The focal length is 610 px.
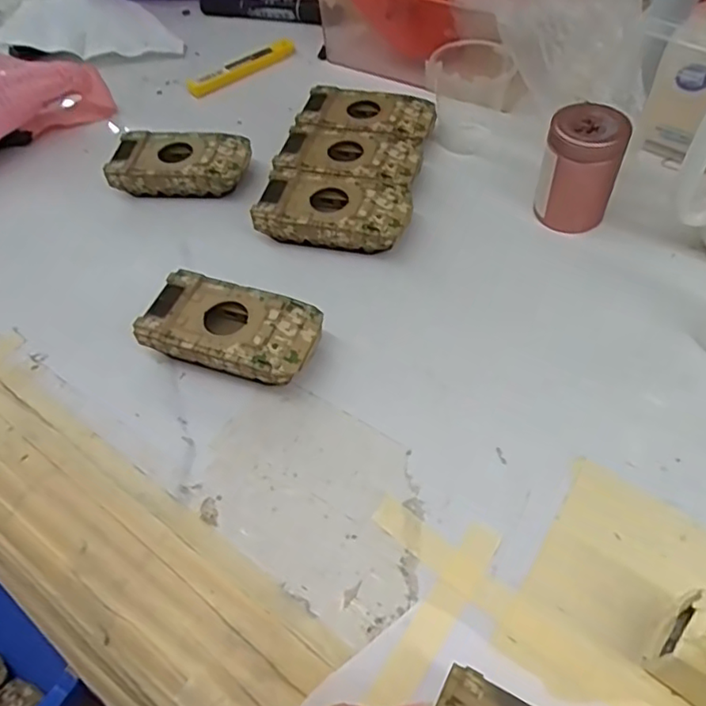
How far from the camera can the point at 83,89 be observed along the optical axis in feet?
1.601

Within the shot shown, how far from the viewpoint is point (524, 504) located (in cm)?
28.5

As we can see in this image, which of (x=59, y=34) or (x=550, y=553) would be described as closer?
(x=550, y=553)

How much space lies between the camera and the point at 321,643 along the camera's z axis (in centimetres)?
25.2

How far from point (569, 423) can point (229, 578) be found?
0.596 ft

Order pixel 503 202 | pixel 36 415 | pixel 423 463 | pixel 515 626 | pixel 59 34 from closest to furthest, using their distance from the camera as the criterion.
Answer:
pixel 515 626 < pixel 423 463 < pixel 36 415 < pixel 503 202 < pixel 59 34

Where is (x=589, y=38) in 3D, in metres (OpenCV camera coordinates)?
(0.156, -0.208, 0.401)

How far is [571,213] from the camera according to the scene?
1.254 feet

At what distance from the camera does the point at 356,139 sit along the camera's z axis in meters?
0.426

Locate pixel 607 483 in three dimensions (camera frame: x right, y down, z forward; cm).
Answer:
(12.1, 6.2, 28.9)

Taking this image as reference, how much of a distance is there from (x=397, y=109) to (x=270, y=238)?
0.141 meters

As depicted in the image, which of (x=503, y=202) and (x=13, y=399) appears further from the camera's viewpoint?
(x=503, y=202)

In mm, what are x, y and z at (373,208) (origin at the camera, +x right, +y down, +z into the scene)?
(13, -91, 382)

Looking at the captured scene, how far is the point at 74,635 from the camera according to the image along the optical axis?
26.4 centimetres

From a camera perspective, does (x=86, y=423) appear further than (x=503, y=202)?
No

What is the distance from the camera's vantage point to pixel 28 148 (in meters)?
0.485

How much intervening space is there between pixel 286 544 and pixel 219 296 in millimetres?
144

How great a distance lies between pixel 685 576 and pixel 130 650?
23.8 centimetres

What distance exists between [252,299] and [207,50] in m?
0.335

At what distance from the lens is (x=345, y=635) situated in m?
0.255

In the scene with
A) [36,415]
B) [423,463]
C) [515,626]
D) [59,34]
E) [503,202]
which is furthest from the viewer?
[59,34]

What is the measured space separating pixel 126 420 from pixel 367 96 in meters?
0.297

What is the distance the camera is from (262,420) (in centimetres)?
32.3
